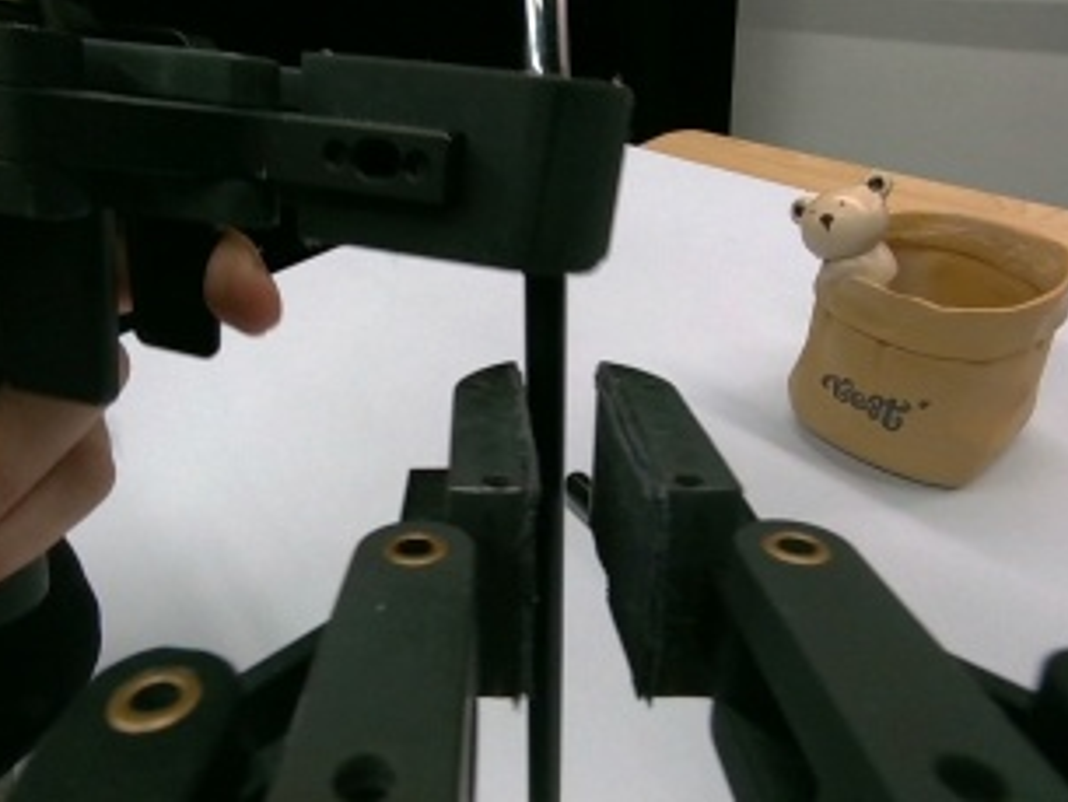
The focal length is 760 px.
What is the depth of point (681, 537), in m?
0.071
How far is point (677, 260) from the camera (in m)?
0.447
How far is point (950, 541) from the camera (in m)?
0.257
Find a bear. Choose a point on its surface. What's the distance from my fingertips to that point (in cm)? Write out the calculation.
Where the fingertips would meet: pixel (553, 424), depth ~ 11.2 cm
Bear: pixel (842, 215), depth ~ 25.1 cm
Ahead = object depth - fingertip depth = 25.1 - 11.2 = 13.9 cm
Right of the fingertips ~ 10.7 cm
Down from the fingertips ~ -6.1 cm
Distance = sqrt(ahead**2 + right**2 + down**2) = sqrt(13.9**2 + 10.7**2 + (-6.1)**2) = 18.6 cm
